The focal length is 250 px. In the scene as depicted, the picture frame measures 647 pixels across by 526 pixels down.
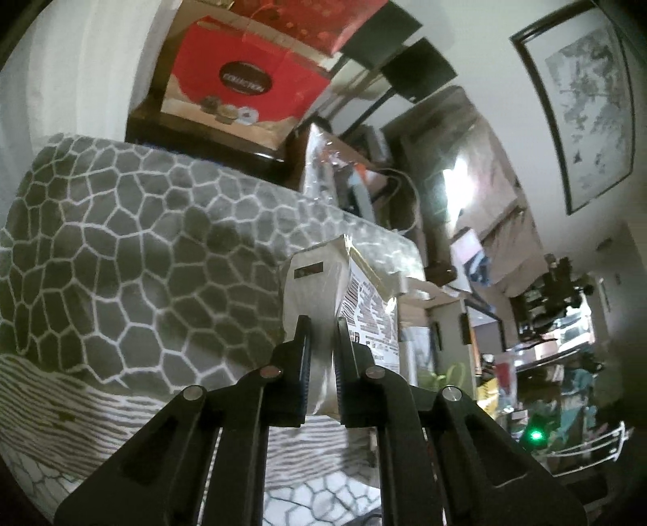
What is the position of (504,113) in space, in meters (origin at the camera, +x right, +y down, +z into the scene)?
(0.883, -0.712, 0.794)

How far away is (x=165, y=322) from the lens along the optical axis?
6.54 inches

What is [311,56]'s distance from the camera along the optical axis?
428 millimetres

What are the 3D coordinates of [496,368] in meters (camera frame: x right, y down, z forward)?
(0.457, 0.278, 0.487)

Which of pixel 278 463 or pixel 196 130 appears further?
pixel 196 130

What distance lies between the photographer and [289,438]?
0.18 m

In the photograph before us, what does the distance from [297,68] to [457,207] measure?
53.5 cm

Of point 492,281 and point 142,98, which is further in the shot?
point 492,281

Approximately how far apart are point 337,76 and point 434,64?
392mm

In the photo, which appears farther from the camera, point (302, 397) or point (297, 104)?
point (297, 104)

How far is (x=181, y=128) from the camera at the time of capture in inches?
17.54

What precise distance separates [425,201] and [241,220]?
0.61 meters

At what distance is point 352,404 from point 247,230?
0.691 ft

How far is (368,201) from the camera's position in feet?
2.22

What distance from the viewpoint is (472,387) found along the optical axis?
293 mm

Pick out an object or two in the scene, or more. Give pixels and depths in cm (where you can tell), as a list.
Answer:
- grey patterned blanket [121, 251]: 16.0 cm
- gold box [313, 283]

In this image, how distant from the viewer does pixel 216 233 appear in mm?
223

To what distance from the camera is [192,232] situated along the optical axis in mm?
208
